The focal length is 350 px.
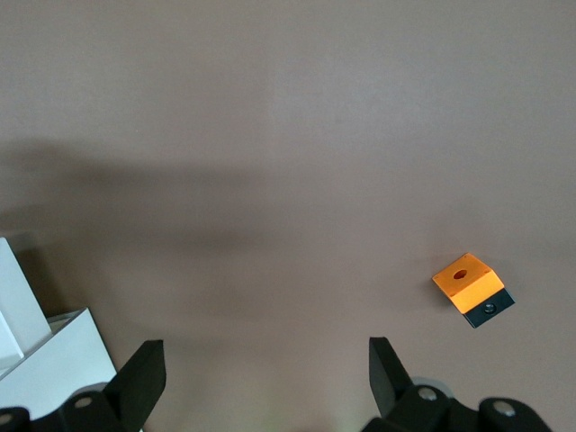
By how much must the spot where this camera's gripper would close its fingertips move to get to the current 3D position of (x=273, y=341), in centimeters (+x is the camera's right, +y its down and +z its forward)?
(-1.9, 15.9, 44.9)

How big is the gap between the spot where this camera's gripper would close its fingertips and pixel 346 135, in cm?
41.1

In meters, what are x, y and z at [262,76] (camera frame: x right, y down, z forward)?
(-0.040, -0.203, 0.502)

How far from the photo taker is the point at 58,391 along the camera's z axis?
49.9 cm

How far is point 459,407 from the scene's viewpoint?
106 millimetres

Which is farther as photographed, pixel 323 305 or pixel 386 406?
pixel 323 305

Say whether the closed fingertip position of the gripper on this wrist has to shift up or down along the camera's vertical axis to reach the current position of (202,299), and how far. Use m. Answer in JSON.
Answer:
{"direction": "down", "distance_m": 0.080}

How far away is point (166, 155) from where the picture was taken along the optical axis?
535mm

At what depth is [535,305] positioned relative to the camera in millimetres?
580

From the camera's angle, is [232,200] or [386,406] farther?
[232,200]

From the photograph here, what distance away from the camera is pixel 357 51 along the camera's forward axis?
489 mm

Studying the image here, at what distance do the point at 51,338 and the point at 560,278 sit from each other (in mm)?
803

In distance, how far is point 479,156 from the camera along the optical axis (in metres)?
0.521

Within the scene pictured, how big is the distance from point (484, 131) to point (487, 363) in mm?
402

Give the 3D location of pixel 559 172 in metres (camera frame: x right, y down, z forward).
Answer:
(0.408, -0.068, 0.523)

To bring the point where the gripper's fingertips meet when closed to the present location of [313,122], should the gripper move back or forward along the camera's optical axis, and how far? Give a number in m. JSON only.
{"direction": "forward", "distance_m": 0.352}

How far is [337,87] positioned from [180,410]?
0.641m

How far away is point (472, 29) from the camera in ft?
1.567

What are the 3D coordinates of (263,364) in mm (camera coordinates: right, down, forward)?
(-49, 266, 626)

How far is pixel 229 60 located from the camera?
19.59 inches

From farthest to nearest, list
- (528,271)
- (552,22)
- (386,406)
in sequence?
1. (528,271)
2. (552,22)
3. (386,406)

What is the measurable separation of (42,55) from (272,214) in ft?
1.342

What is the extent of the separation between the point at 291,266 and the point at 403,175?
22.9 centimetres

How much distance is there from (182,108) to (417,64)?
1.136 feet

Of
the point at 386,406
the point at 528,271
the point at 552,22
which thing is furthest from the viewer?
the point at 528,271

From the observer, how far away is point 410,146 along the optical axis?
52.1cm
